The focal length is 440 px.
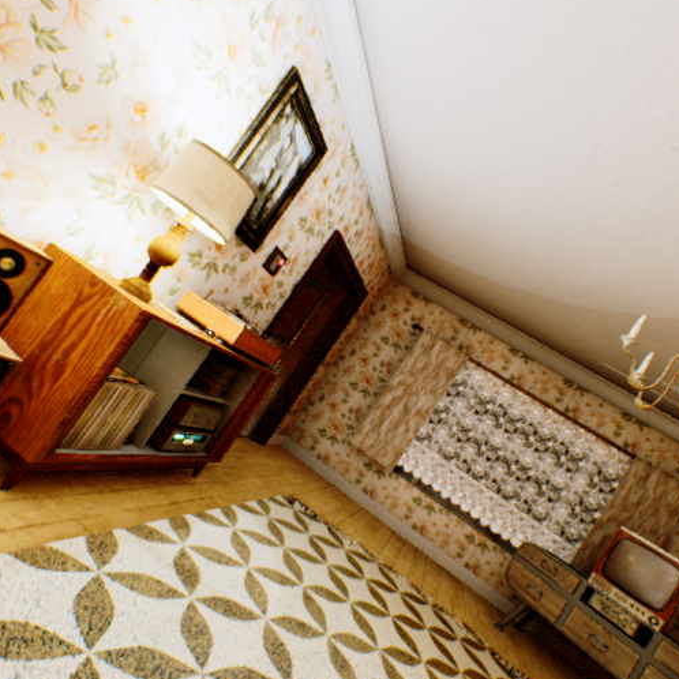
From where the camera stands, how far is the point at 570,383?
5.61m

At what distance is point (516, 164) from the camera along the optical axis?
10.4 ft

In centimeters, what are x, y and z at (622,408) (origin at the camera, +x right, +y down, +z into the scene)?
(366, 90, 534)

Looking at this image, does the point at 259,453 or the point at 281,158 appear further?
the point at 259,453

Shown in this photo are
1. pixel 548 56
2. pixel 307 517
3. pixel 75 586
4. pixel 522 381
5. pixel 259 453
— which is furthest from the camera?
pixel 522 381

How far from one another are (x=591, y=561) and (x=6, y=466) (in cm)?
579

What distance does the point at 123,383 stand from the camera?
223 cm

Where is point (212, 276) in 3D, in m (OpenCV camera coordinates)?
(-0.91, -0.44, 3.27)

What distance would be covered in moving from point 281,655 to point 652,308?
3.76 metres

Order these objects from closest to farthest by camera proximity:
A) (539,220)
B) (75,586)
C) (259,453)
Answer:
(75,586) < (539,220) < (259,453)

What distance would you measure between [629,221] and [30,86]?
334cm

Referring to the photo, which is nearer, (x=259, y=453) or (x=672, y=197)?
(x=672, y=197)

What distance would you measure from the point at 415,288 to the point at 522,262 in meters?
2.28

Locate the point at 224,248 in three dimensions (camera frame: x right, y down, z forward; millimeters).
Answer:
(-808, -631, 3231)

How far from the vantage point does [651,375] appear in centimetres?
458

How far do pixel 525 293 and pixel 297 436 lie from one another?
11.9 feet

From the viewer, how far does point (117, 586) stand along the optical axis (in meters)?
1.71

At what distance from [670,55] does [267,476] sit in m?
4.30

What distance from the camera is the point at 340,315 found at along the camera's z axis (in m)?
5.75

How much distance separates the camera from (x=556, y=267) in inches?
156

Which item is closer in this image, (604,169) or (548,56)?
(548,56)

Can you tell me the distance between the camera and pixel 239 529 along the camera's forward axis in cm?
285

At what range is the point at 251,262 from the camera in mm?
3571
